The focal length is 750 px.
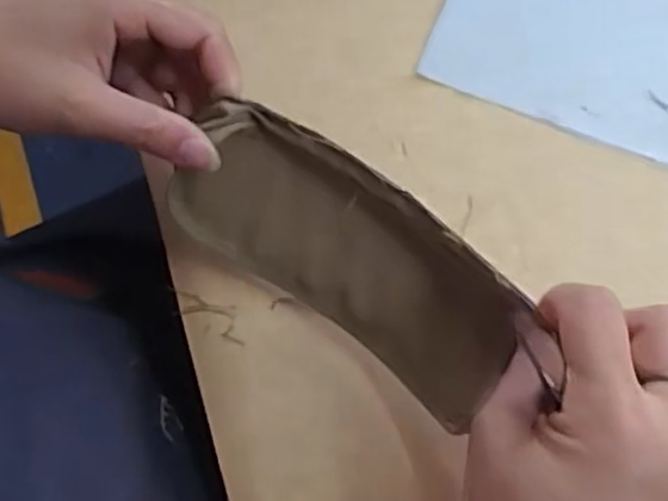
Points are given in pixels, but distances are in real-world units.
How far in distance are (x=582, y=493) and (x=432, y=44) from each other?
245 mm

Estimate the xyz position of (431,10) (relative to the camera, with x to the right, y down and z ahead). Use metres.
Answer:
(0.051, -0.127, 0.397)

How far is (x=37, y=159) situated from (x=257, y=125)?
3.039 ft

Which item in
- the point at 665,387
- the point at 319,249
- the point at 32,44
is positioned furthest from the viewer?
the point at 319,249

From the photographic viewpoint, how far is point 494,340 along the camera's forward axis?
0.301 m

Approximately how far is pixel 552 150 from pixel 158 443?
0.238m

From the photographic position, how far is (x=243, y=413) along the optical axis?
1.147ft

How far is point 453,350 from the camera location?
12.24 inches

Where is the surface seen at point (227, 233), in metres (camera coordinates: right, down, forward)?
(-0.048, -0.008, 0.342)

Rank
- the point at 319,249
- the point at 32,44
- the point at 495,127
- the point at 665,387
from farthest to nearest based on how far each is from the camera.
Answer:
1. the point at 495,127
2. the point at 319,249
3. the point at 32,44
4. the point at 665,387

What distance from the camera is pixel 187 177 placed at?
33.6 cm

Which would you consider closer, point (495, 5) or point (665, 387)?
point (665, 387)

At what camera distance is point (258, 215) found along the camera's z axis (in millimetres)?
334

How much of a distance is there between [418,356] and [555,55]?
18.1 centimetres

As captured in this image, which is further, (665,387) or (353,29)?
(353,29)

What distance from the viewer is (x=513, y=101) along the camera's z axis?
1.268 ft

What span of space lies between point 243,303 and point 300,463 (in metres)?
0.079

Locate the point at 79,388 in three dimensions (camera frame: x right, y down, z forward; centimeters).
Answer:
(-10.4, 5.6, 31.0)

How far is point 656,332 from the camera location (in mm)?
256

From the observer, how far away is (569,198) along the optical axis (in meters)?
0.370

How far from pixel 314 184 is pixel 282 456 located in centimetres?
12.5

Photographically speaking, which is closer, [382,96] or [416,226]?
[416,226]

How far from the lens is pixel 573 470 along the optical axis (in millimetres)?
230
